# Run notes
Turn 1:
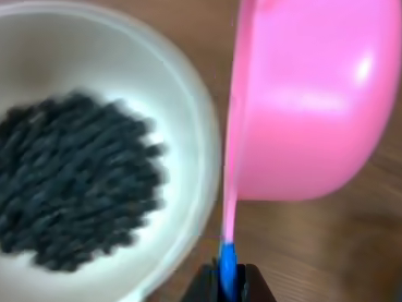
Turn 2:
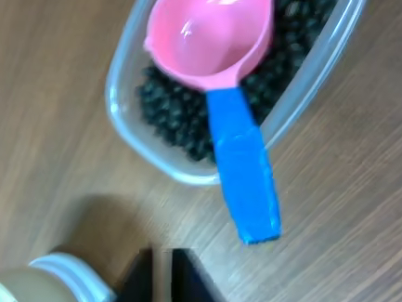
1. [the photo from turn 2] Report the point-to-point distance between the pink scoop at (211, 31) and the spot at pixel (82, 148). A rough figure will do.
Around 19 centimetres
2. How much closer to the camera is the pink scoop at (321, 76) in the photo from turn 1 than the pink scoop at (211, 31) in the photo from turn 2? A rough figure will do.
13 centimetres
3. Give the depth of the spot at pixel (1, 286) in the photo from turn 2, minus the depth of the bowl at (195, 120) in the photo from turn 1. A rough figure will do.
4 centimetres
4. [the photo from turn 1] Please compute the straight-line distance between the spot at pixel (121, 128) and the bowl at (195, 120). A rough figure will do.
Around 7 centimetres
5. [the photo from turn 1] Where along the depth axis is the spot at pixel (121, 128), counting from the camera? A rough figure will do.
Around 24 centimetres
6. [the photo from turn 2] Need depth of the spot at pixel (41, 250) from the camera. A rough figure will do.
Around 36 centimetres
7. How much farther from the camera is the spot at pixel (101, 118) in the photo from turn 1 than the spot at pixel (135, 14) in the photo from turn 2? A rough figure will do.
5 centimetres
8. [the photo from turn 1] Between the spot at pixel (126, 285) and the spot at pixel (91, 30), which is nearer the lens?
The spot at pixel (126, 285)
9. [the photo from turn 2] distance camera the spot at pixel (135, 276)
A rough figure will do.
Around 7 centimetres
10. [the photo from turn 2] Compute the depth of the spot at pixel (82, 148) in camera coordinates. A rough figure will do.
Around 32 centimetres
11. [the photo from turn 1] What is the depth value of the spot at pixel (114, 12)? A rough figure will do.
Around 32 centimetres
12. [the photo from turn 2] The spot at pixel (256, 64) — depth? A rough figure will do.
Around 19 centimetres
